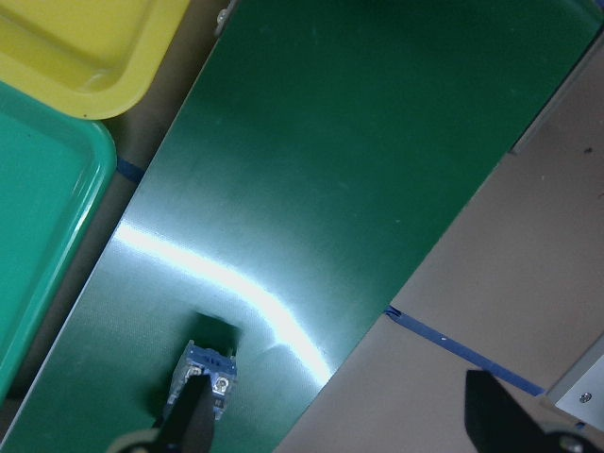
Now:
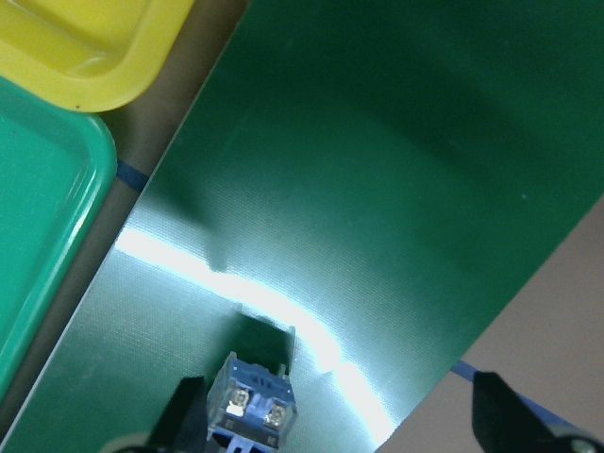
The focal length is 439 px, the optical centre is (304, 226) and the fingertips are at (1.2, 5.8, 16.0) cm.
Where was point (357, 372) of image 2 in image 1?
[297, 342]
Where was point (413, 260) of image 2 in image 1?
[341, 243]
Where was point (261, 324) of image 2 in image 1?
[215, 320]
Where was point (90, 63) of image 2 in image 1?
[93, 80]
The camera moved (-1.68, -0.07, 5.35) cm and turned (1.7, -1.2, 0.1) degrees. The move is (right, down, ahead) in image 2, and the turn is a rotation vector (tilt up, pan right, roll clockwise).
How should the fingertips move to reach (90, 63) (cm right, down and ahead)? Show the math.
Match in image 1: (93, 80)
Lens distortion: small
With the camera's turn undone = (93, 80) rotated by (-1.7, 1.2, -0.1) degrees = (106, 96)
Parallax in y = 96 - 63 = 33 px
Pixels from centre = 96 - 226 = -130 px
Depth = (focal length * move down - pixels from centre * move ahead) / parallax = (439 * (-0.07) - (-130) * 5.35) / 33 = (-30.73 - (-695.5)) / 33 = 664.77 / 33 = 20.1 cm
Right of the camera = (x - centre x) * depth / focal length = (90 - 304) * 20.1 / 439 = -9.8 cm
Down from the camera = (y - centre y) * depth / focal length = (63 - 226) * 20.1 / 439 = -7.5 cm
Offset = (right, down, depth) - fingertips = (-9.8, -7.5, 20.1) - (1.2, 5.8, 16.0) = (-11.0, -13.3, 4.1) cm
Would closing now pinch that exact spot? no
